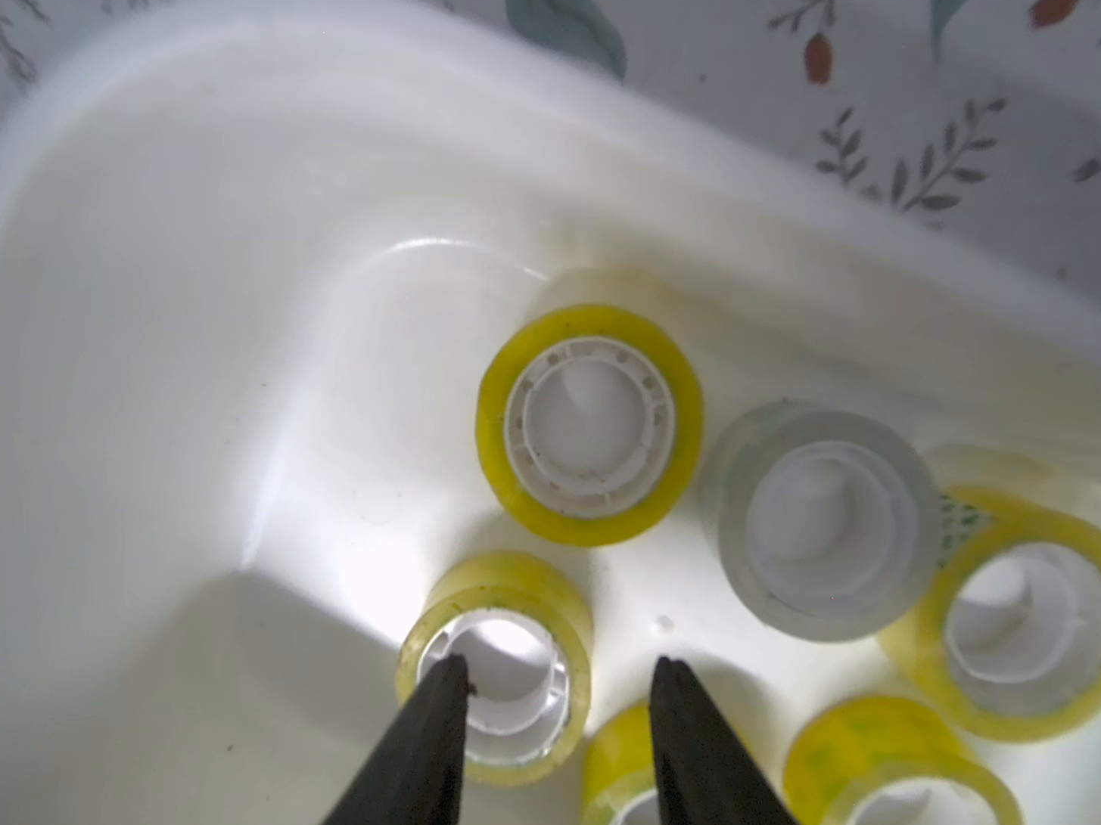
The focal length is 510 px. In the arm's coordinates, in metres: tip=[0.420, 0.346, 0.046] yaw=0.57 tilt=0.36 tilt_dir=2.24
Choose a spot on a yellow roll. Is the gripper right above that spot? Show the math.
Yellow roll: at (496, 659)
Going straight down, the gripper lands at: (574, 634)
Gap right in the image ≈ -0.021 m
Gap up in the image ≈ -0.015 m
Image right, in the arm's axes = (cos(yaw), sin(yaw)) = (cos(0.57), sin(0.57)) = (0.842, 0.540)
Image up, in the arm's axes = (-sin(yaw), cos(yaw)) = (-0.540, 0.842)
Move = gap right · image right + gap up · image up = -0.021 · (0.842, 0.540) + (-0.015) · (-0.540, 0.842) = (-0.010, -0.024) m
New position = tip + move = (0.420, 0.346) + (-0.010, -0.024) = (0.410, 0.322) m
Distance to move = √((-0.010)² + (-0.024)²) = 0.026 m
Lined up (within 0.02 m)? 0.026 ≥ 0.02, so no
